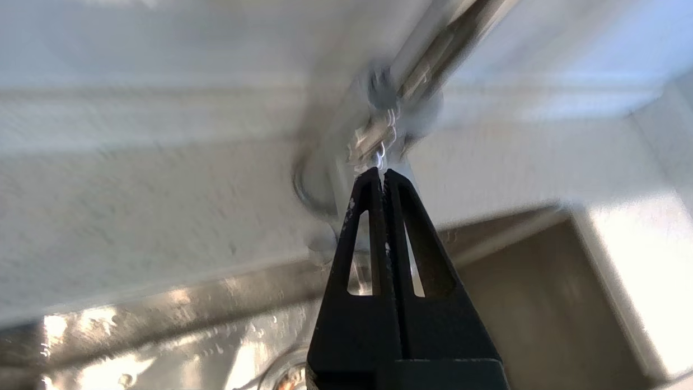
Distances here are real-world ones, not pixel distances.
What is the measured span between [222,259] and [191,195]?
54 millimetres

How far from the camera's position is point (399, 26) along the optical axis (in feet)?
0.873

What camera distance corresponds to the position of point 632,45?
0.362m

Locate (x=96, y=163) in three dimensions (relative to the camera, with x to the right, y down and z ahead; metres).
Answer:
(-0.178, -0.022, 0.259)

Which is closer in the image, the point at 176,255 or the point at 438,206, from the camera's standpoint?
the point at 176,255

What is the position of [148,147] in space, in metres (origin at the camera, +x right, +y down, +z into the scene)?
(-0.149, -0.036, 0.274)

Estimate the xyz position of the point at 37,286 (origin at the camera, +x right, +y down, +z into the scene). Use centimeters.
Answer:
(-18.6, 5.5, 21.9)

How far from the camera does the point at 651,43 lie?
368mm

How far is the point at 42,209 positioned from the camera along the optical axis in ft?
0.769

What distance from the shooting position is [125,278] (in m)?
0.235

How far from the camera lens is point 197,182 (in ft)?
0.909

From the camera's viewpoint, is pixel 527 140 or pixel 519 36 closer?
pixel 519 36

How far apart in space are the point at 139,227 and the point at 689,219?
555mm

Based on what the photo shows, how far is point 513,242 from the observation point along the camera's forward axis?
0.414m

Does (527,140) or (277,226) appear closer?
(277,226)

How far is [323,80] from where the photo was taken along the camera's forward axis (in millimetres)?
292

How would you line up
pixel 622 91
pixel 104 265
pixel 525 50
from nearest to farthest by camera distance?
pixel 104 265 → pixel 525 50 → pixel 622 91

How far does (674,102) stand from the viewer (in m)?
0.411

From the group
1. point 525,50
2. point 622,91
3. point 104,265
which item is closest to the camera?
point 104,265

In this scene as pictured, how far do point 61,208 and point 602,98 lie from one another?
0.557m

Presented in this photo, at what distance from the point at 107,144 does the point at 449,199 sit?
295 millimetres

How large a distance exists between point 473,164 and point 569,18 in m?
0.153

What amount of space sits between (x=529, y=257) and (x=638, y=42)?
0.800 feet
